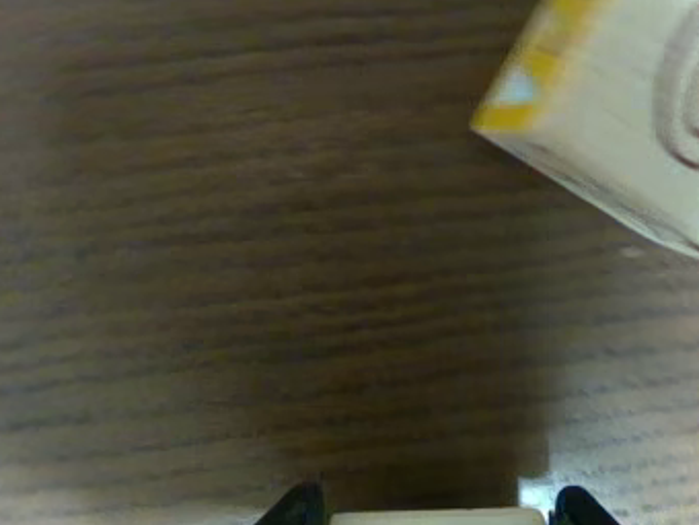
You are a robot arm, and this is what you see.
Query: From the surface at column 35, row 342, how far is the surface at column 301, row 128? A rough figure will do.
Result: My estimate is 46 millimetres.
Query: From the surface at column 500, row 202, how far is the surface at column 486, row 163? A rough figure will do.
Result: My estimate is 6 millimetres.
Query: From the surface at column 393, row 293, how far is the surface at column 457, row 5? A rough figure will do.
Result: My estimate is 39 millimetres.
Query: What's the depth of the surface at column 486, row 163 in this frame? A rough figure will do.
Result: Its depth is about 90 millimetres.
